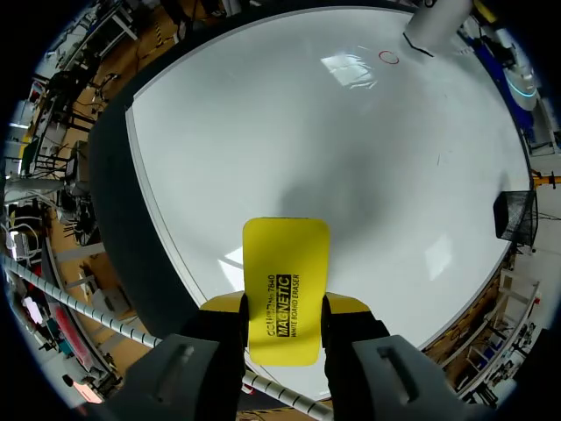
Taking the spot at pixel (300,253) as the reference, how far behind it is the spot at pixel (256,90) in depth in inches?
3.0
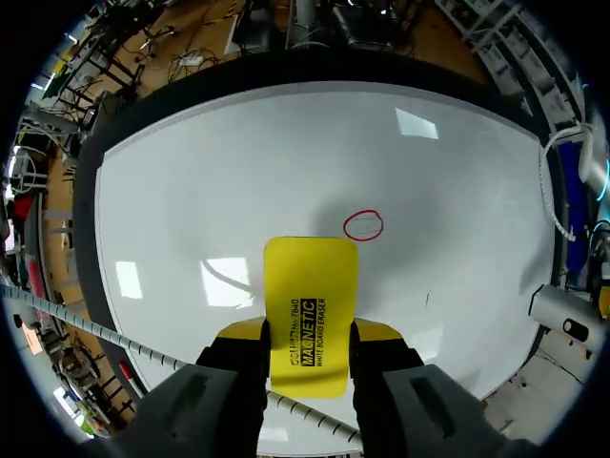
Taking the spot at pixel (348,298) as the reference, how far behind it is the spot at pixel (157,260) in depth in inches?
3.4
